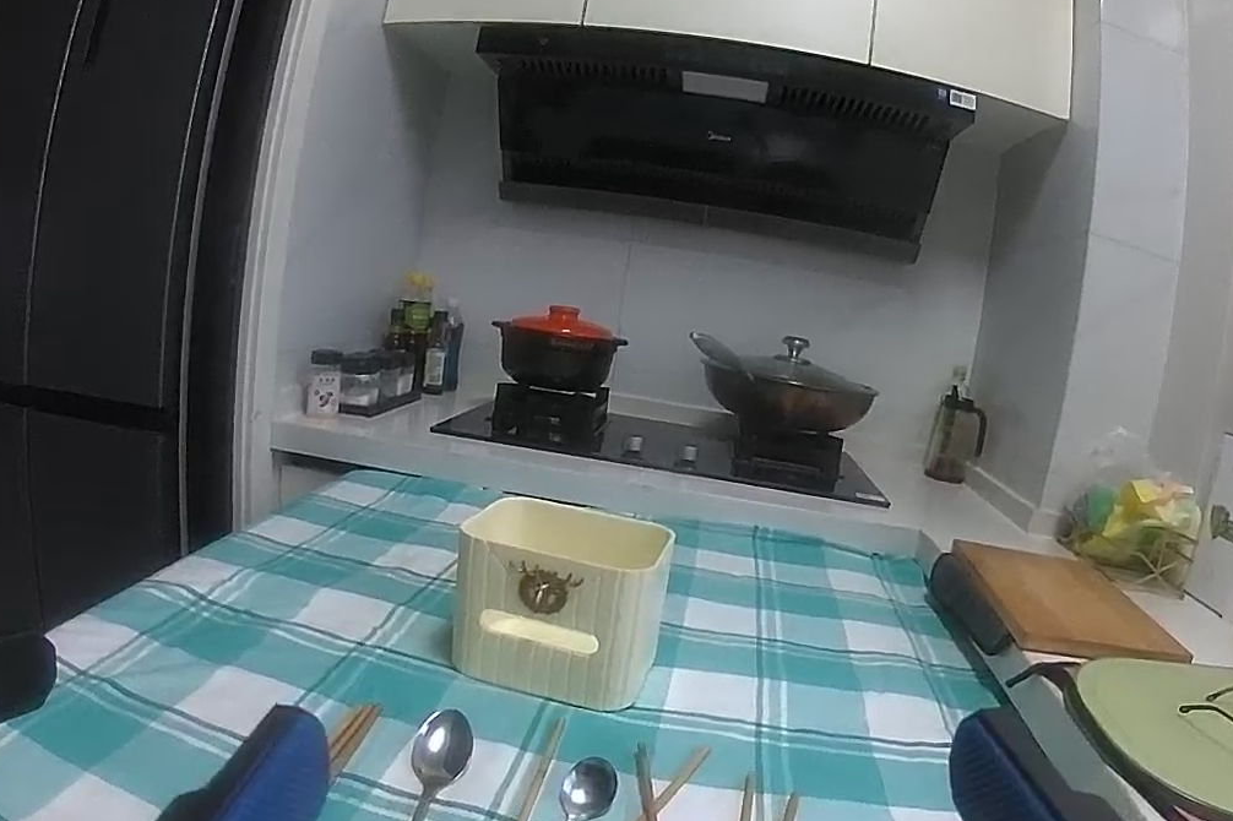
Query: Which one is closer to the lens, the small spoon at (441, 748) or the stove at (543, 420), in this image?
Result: the small spoon
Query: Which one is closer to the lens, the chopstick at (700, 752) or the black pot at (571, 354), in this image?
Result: the chopstick
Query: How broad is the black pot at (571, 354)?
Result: about 20.2 cm
